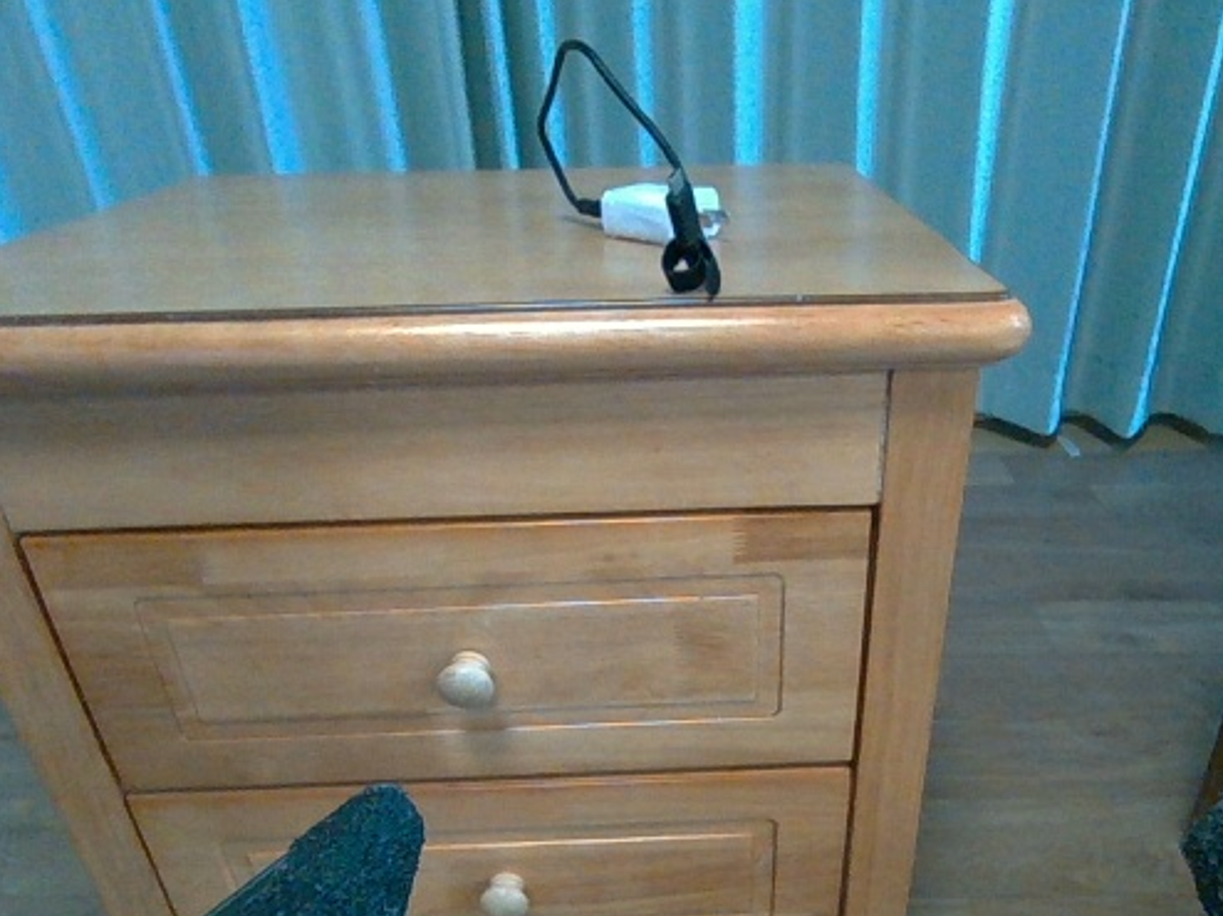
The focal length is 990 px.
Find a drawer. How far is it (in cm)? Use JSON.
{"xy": [243, 657], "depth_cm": 47.1}
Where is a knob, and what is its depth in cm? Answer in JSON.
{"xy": [469, 674], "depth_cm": 46.0}
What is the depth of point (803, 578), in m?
0.464
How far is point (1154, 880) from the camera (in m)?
0.797
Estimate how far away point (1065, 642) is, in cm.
110.5
